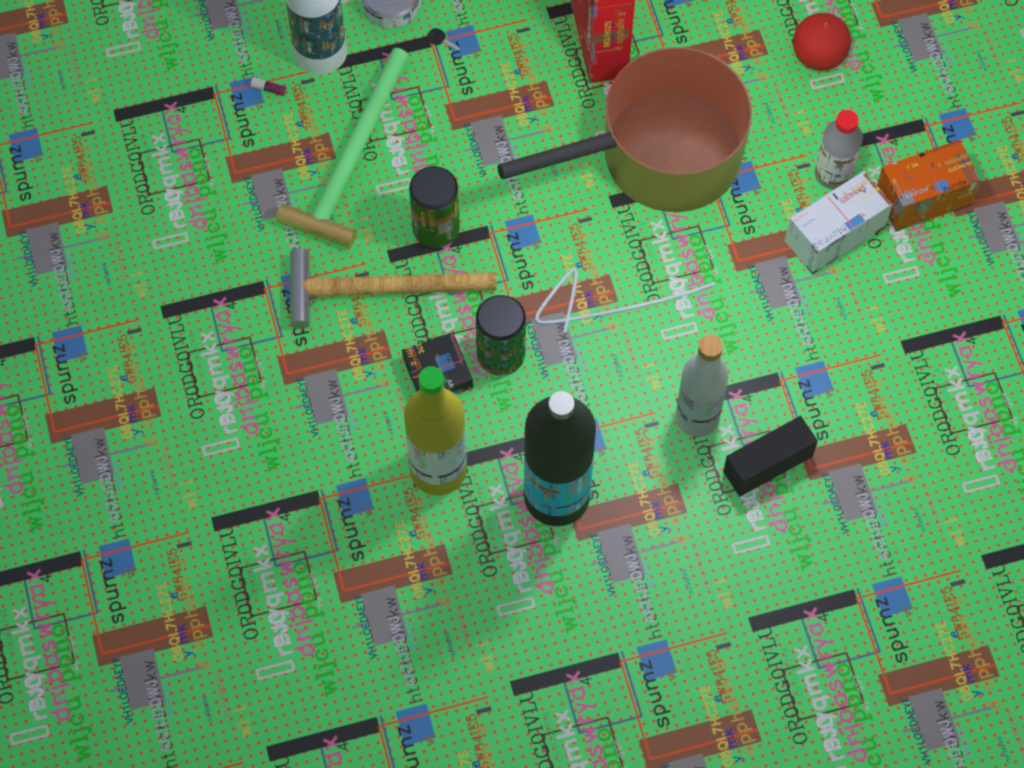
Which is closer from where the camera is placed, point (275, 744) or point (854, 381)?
point (275, 744)

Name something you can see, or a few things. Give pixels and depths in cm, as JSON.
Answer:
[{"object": "battery", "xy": [268, 86], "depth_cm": 333.4}, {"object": "pot", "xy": [666, 131], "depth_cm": 331.6}]

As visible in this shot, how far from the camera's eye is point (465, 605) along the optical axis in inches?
119.72

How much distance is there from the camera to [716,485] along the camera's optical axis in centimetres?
310.7

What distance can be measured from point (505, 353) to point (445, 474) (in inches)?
7.35

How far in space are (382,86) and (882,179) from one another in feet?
2.336

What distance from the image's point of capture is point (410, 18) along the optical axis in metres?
3.381

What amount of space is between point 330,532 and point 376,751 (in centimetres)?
30.1

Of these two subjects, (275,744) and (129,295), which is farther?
(129,295)

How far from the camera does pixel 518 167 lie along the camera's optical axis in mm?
3139

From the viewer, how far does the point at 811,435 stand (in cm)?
307.4

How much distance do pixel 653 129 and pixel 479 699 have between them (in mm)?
863

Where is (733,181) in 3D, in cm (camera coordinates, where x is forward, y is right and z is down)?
(328.2, 30.9, -28.3)

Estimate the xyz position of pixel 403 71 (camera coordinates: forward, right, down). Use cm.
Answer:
(336.0, -15.5, -44.7)

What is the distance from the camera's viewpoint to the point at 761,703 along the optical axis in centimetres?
298.9

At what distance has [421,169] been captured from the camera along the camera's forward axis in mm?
3161

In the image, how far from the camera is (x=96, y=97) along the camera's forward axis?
334.3cm

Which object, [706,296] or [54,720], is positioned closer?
[54,720]
